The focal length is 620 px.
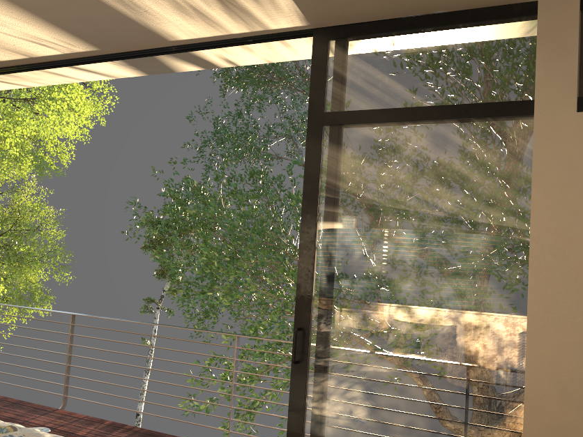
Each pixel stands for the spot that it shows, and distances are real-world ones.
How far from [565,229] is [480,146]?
1.66 feet

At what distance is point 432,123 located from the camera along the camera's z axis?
2725 mm

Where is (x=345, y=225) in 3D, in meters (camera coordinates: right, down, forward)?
(0.26, 0.03, 2.90)

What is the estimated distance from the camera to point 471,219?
2594mm

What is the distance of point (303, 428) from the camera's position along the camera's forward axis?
2.91 m

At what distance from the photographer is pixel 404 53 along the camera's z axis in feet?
9.27

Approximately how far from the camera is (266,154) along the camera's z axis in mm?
10576

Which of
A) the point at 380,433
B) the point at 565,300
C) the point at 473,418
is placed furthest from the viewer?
the point at 380,433

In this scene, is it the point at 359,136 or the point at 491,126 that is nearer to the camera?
the point at 491,126

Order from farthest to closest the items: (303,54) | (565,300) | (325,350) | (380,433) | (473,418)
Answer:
(303,54) → (325,350) → (380,433) → (473,418) → (565,300)

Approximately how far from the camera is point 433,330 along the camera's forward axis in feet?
8.65

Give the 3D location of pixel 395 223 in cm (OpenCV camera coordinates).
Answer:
(47, 2, 277)

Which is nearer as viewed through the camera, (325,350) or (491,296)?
(491,296)

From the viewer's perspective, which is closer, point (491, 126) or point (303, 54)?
point (491, 126)

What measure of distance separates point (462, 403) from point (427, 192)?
2.99 ft

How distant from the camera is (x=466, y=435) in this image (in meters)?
2.52

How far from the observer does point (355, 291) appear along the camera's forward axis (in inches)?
112

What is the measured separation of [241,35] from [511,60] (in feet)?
4.61

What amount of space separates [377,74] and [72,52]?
1.94 metres

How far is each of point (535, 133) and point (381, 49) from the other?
85 cm

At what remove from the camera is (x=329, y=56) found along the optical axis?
119 inches

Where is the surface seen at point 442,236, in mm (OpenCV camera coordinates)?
(660, 79, 2654)

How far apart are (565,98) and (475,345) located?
1080 mm
